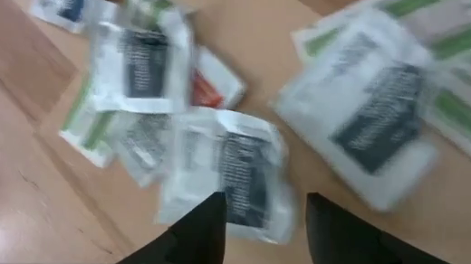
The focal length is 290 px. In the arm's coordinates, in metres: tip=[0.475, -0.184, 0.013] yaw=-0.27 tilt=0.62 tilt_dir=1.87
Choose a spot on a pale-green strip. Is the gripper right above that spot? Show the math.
Pale-green strip: at (466, 118)
Going straight down, the gripper lands at: (271, 209)
Gap right in the picture ≈ 0.062 m
Gap up in the picture ≈ 0.028 m
Picture right, in the arm's axes = (cos(yaw), sin(yaw)) = (cos(-0.27), sin(-0.27)) = (0.964, -0.267)
Picture up, in the arm's axes = (-sin(yaw), cos(yaw)) = (0.267, 0.964)
Move = gap right * picture right + gap up * picture up = 0.062 * (0.964, -0.267) + 0.028 * (0.267, 0.964) = (0.067, 0.010) m
Target = tip + move = (0.475, -0.184) + (0.067, 0.010) = (0.542, -0.174) m
Length of the move = sqrt(0.067^2 + 0.010^2) = 0.068 m
Lined up (within 0.02 m)? 0.068 >= 0.02, so no
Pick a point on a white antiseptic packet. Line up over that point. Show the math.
White antiseptic packet: at (229, 150)
Going straight down, the gripper lands at: (271, 209)
Gap right in the picture ≈ -0.011 m
Gap up in the picture ≈ 0.022 m
Picture right, in the arm's axes = (cos(yaw), sin(yaw)) = (cos(-0.27), sin(-0.27)) = (0.964, -0.267)
Picture up, in the arm's axes = (-sin(yaw), cos(yaw)) = (0.267, 0.964)
Move = gap right * picture right + gap up * picture up = -0.011 * (0.964, -0.267) + 0.022 * (0.267, 0.964) = (-0.005, 0.024) m
Target = tip + move = (0.475, -0.184) + (-0.005, 0.024) = (0.470, -0.160) m
Length of the move = sqrt((-0.005)^2 + 0.024^2) = 0.025 m
Lined up already (within 0.02 m)? 0.025 >= 0.02, so no
